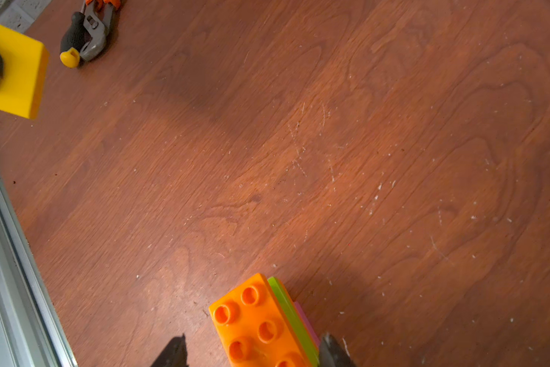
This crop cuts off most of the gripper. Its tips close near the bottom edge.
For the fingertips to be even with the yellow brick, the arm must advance 9.0 cm.
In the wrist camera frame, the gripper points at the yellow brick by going up.
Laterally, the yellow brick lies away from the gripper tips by 13.3 cm to the left.
